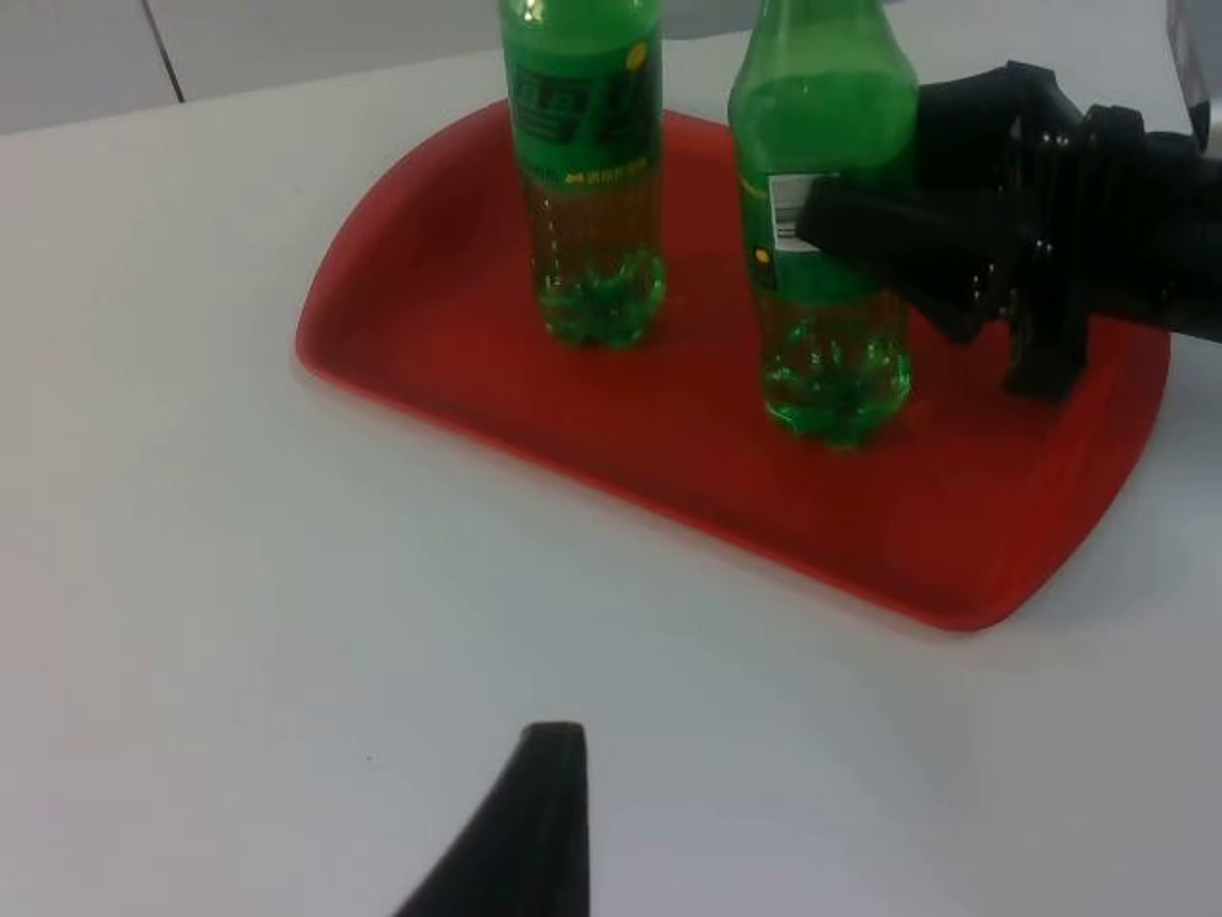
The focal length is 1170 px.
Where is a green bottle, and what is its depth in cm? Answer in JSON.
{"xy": [583, 58], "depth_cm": 43.6}
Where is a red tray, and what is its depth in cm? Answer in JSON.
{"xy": [944, 524], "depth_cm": 48.4}
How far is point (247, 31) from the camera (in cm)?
68.1
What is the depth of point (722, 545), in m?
0.482
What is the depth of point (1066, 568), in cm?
47.1
